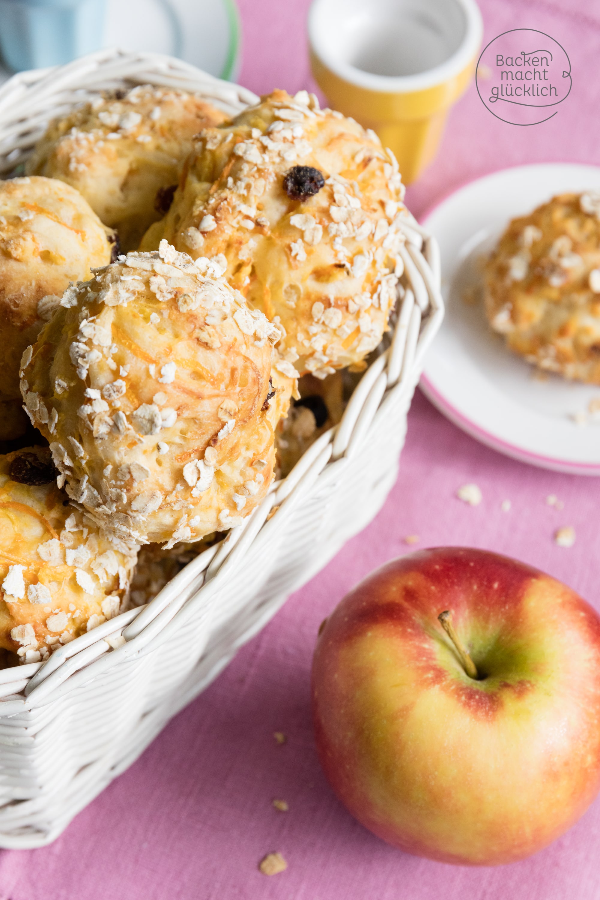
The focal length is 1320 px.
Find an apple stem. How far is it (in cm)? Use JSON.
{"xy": [458, 643], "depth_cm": 38.8}
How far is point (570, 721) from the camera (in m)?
0.38
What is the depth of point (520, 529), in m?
0.48
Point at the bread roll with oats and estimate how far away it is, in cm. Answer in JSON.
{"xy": [159, 398], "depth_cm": 32.0}
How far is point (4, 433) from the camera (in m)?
0.37
